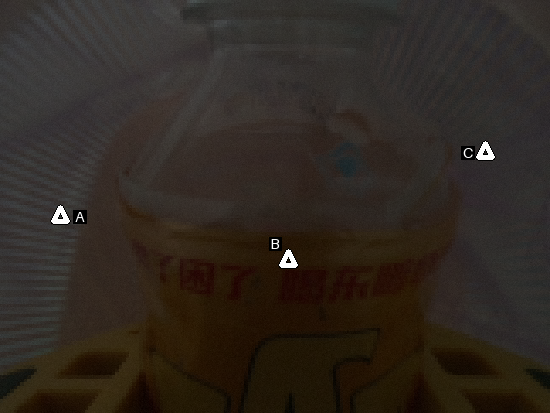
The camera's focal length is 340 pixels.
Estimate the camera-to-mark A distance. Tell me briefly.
It's roughly 17.6 cm from the lens.
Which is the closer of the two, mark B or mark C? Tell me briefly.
mark B
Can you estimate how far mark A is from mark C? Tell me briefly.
Approximately 21.9 cm.
